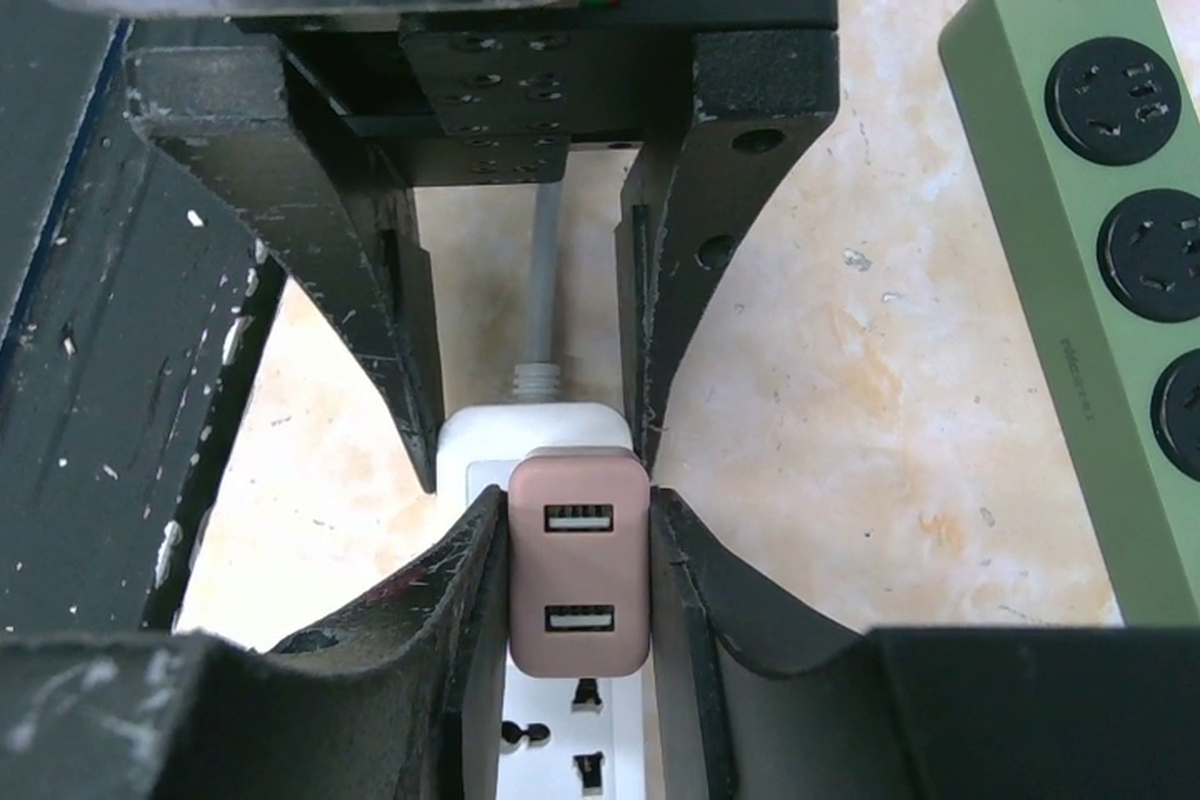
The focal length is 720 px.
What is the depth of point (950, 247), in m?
0.220
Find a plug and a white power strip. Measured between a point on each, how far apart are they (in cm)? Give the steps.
Plug: at (579, 487), depth ≈ 12.9 cm
White power strip: at (490, 434), depth ≈ 17.4 cm
Offset in the image plane ≈ 2.4 cm
Depth offset = 17.4 − 12.9 = 4.5 cm
Distance = √(offset in the image plane² + depth offset²) = √(2.4² + 4.5²) = 5.1 cm
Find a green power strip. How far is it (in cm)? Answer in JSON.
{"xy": [1182, 420], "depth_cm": 18.4}
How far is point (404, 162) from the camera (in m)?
0.155
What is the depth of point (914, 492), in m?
0.211
